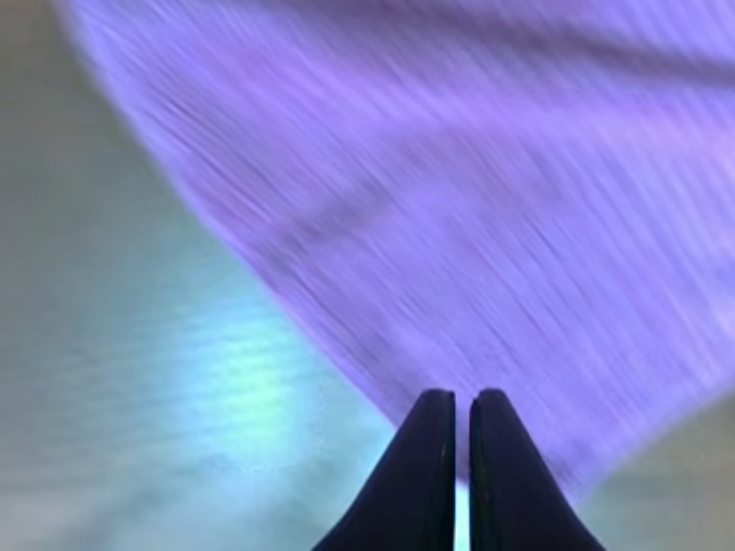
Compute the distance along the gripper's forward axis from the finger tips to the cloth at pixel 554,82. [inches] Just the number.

6.7

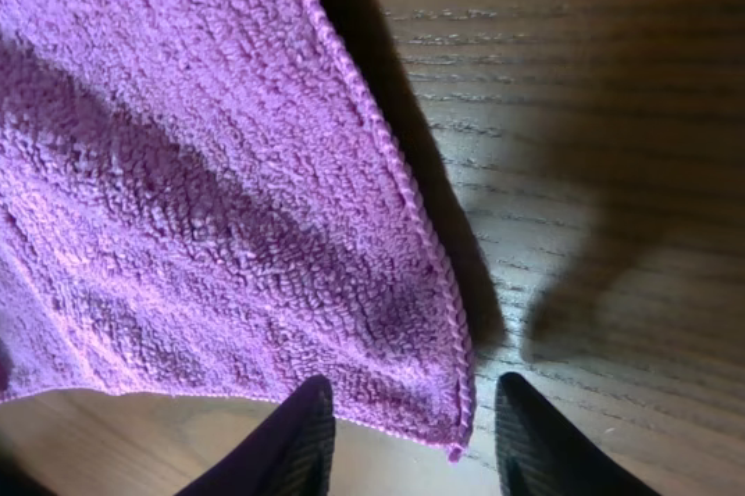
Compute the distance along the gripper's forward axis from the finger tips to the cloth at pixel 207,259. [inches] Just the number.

1.0

